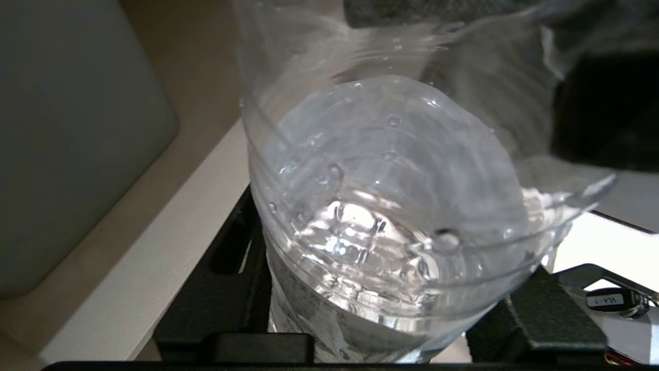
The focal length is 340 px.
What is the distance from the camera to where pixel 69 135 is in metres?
0.244

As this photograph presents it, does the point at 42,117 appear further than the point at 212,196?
No

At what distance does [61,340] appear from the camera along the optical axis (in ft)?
1.033

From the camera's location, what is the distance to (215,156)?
41.9cm

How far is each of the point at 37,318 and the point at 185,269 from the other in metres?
0.123

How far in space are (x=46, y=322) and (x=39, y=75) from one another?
227 mm

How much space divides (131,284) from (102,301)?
2.9 centimetres

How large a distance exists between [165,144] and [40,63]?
13.7cm

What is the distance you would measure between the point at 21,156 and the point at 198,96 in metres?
0.269

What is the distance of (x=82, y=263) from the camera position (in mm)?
306

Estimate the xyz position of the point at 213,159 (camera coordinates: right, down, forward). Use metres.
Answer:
(-0.145, -0.037, 0.416)

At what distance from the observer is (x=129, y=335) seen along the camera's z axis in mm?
321

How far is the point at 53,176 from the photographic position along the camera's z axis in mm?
246

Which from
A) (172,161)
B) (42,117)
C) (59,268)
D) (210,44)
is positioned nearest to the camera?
(42,117)

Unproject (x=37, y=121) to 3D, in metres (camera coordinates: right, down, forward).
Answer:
(-0.194, -0.045, 0.220)

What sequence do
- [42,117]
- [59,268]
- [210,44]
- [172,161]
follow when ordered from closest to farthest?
[42,117] < [59,268] < [172,161] < [210,44]

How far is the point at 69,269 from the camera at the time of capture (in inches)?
11.70

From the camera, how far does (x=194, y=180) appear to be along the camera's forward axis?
40.1 cm

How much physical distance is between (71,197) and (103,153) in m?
0.042

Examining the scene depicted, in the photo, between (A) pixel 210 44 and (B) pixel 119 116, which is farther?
(A) pixel 210 44

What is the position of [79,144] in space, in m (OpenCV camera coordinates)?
(-0.191, -0.034, 0.253)

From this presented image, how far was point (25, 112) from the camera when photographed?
0.695 ft

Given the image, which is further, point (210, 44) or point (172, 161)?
point (210, 44)
